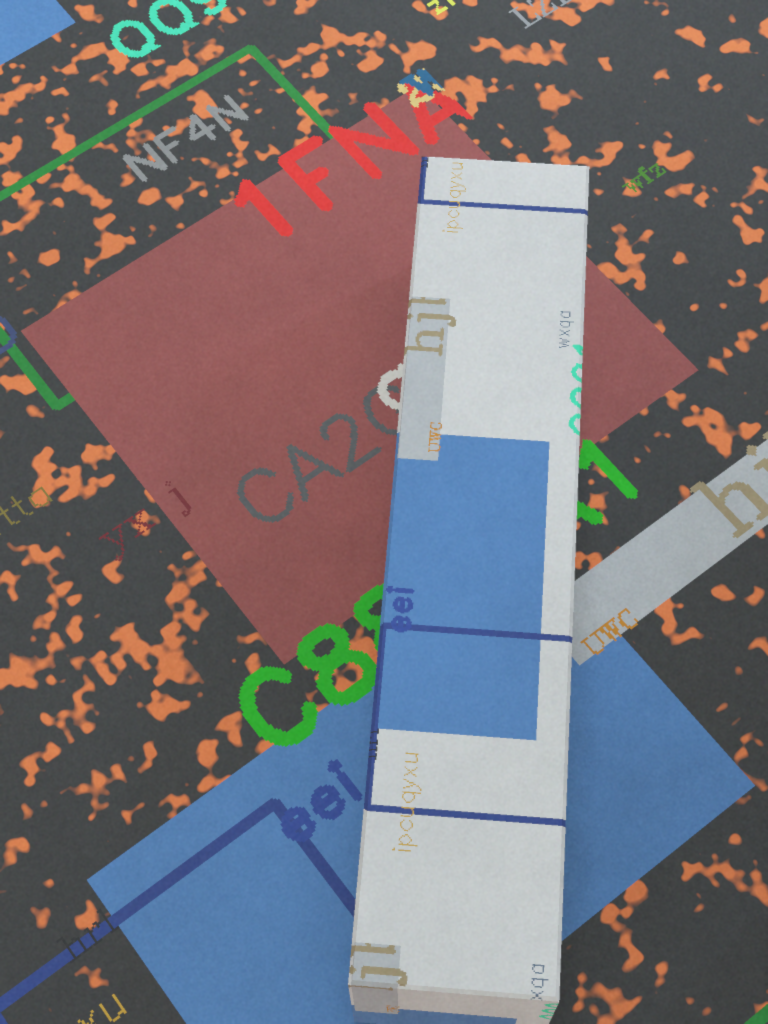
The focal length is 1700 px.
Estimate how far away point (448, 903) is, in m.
0.341
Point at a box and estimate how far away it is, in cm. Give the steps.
Location: (477, 609)
Opposite edges: (383, 589), (573, 596)
Size in the image = √((573 − 383)² + (596 − 589)²) = 190 px
Real size ≈ 4.1 cm
Distance from the camera = focal length × real size / size in the image = 1700 × 4.1 / 190 = 36.7 cm
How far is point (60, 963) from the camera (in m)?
0.383
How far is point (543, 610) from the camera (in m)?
0.368
